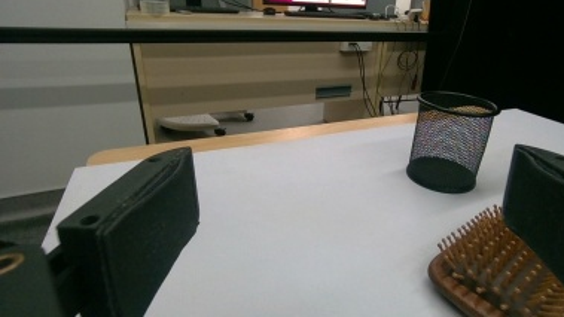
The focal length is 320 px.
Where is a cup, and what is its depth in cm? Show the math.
Location: (454, 121)
Endpoints: (415, 133), (484, 151)
Size in pixels = √((484 − 415)² + (151 − 133)²) = 71 px
True size ≈ 7.7 cm
Distance = focal length × true size ÷ size in pixels = 320 × 7.7 ÷ 71 = 34.7 cm
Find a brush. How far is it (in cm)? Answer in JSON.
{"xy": [490, 274], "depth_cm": 21.8}
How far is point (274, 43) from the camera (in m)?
1.48
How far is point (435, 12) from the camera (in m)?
1.46
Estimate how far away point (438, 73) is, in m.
1.55
